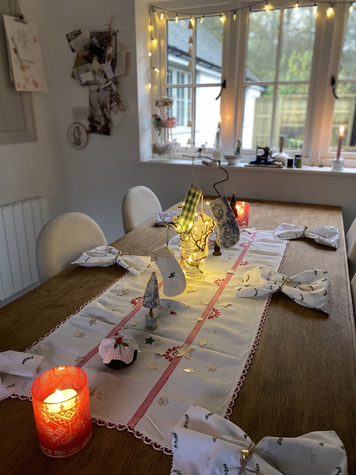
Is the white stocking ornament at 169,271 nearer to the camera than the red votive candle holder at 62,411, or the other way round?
the red votive candle holder
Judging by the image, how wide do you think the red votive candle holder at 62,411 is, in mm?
around 86 millimetres
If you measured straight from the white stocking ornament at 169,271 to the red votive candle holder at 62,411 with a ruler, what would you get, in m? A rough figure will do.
around 0.38 metres
